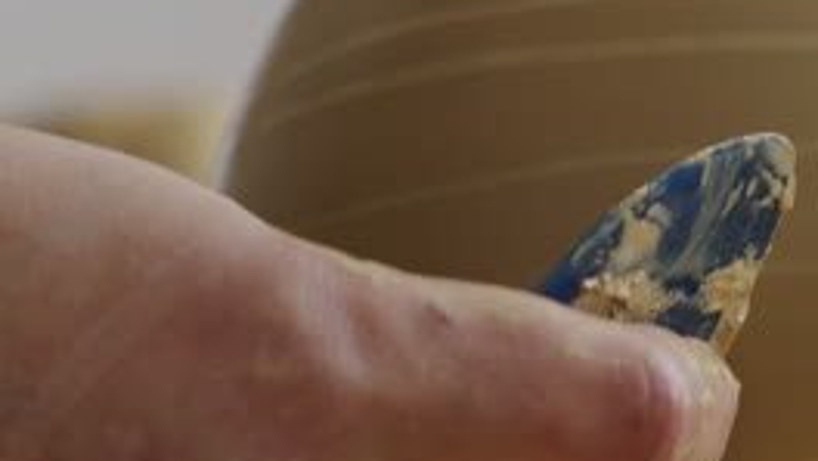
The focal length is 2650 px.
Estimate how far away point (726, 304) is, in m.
0.422
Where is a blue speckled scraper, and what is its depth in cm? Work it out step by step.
Location: (686, 242)
Edge pixels: (590, 310), (794, 165)
Size in the image = √((794 - 590)² + (310 - 165)²) = 250 px
Real size ≈ 4.0 cm
Depth = focal length · real size / size in the image = 2650 · 4.0 / 250 = 42.4 cm
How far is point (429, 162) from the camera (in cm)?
54.7
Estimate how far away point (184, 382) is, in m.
0.378
